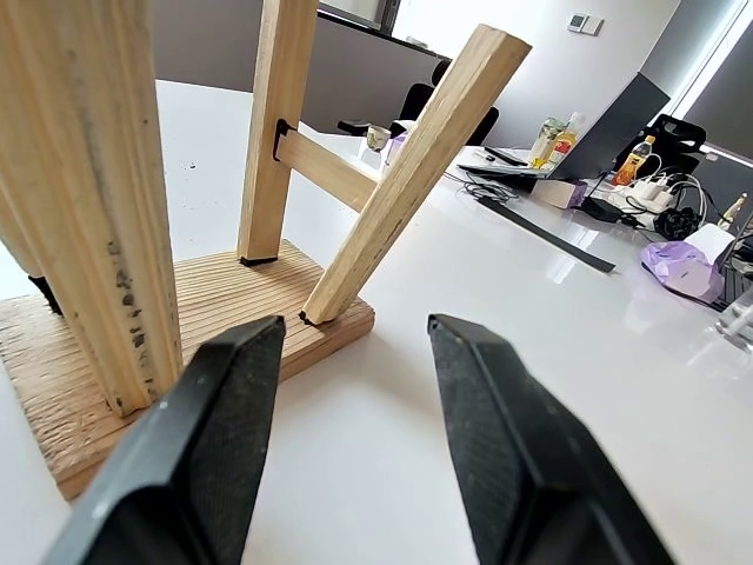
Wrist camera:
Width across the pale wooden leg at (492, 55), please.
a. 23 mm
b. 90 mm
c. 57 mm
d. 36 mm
a.
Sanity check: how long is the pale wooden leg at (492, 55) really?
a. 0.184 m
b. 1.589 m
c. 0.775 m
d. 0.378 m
a.
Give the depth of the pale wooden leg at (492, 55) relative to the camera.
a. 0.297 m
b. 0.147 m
b.
